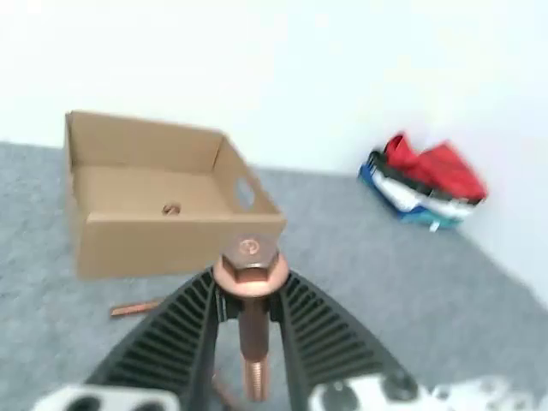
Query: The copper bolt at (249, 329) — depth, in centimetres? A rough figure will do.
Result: about 12 centimetres
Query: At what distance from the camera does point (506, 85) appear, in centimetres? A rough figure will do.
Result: about 66 centimetres
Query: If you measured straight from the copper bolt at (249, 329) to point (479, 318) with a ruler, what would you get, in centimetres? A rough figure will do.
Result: about 49 centimetres
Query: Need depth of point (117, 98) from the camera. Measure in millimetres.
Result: about 481 millimetres
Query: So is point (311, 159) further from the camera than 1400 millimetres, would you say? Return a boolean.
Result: false
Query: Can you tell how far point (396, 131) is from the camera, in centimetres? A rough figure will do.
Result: about 73 centimetres
